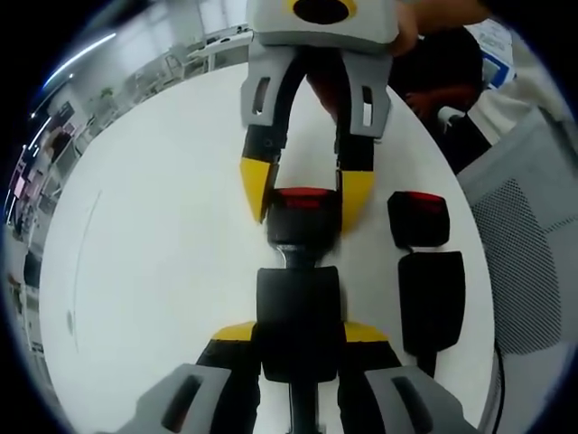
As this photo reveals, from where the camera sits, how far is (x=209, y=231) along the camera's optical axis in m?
0.153

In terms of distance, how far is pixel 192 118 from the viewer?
0.236 m

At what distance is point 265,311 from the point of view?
9.8 centimetres

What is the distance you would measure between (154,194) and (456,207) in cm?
34.2

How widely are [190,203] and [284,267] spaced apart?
0.367 ft

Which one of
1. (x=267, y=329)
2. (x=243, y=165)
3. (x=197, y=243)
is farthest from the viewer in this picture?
(x=197, y=243)

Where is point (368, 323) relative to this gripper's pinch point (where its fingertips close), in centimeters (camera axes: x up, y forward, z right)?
(-0.9, 0.4, 4.9)

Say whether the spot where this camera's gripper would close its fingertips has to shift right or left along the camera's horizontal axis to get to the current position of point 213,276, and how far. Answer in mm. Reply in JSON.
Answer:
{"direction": "left", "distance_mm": 68}

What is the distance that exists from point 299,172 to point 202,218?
9.9 cm

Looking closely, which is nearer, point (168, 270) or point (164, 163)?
point (168, 270)

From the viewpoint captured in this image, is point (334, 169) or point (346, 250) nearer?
point (346, 250)

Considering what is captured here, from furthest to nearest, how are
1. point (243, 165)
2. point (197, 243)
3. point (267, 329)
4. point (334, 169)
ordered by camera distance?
point (334, 169) → point (197, 243) → point (243, 165) → point (267, 329)

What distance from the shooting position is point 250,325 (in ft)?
0.323

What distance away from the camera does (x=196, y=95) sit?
28.3cm

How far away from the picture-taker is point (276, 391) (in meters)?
0.101

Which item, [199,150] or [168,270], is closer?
[168,270]

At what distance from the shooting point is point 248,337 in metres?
0.086

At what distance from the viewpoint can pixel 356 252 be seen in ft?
0.467

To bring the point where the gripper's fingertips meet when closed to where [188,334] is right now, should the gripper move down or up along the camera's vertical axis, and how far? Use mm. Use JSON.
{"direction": "down", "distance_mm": 22}

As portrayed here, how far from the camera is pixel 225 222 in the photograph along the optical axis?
156 millimetres

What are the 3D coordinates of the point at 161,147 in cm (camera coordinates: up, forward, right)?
(12.0, 21.2, -19.9)

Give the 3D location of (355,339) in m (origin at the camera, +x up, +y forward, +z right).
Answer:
(-0.054, 0.080, 0.029)

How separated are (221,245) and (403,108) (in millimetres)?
334

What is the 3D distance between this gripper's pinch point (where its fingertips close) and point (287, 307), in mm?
25

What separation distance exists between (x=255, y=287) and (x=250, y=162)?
0.289ft

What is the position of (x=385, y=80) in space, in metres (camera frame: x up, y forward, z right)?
(0.093, 0.083, 0.056)

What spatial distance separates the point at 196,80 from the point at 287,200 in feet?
1.613
